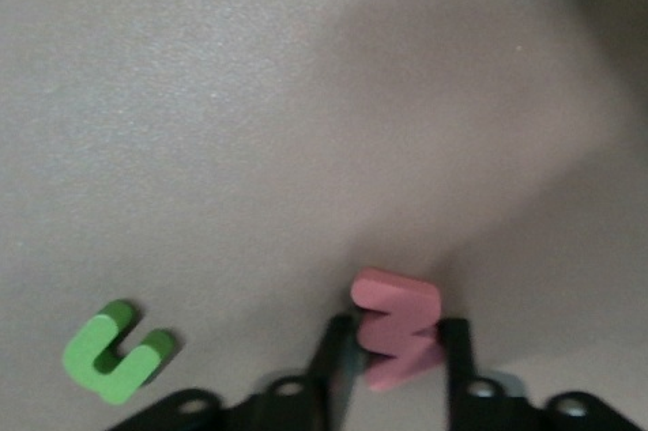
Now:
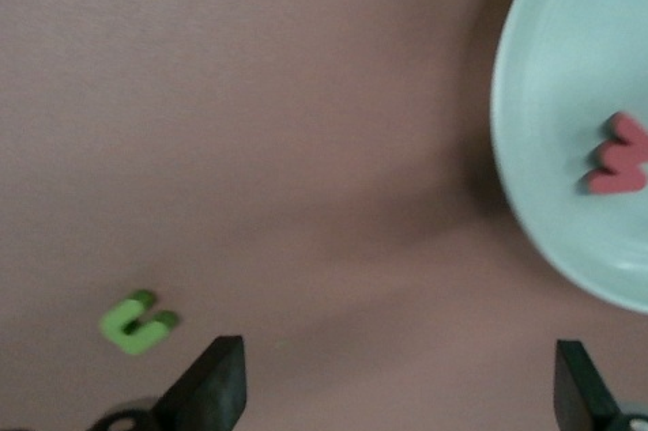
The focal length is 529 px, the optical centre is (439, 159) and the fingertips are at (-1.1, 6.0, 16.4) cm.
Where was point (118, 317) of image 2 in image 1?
[89, 346]
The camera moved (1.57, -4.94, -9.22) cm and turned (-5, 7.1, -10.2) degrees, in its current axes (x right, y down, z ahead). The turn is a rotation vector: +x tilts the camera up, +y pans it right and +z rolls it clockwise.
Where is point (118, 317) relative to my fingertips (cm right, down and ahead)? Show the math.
Same point in image 1: (89, 346)
Lens distortion: small
With the camera's turn undone = (89, 346) rotated by (5, -7.1, 10.2) degrees = (-31, 236)
Disparity in x = -31 - 118 = -149 px
Pixels from centre = -31 - 439 = -470 px
Depth = (focal length * move right - pixels from centre * move ahead) / disparity = (529 * 1.57 - (-470) * (-9.22)) / (-149) = (830.53 - 4333.4) / (-149) = -3502.87 / (-149) = 23.5 cm
Right of the camera ≈ -14.4 cm
Down from the camera ≈ 7.1 cm
Offset = (right, down, depth) - fingertips = (-14.4, 7.1, 23.5) - (-1.1, 6.0, 16.4) = (-13.3, 1.1, 7.1) cm
If I closed now, would that point be between the fingertips? no
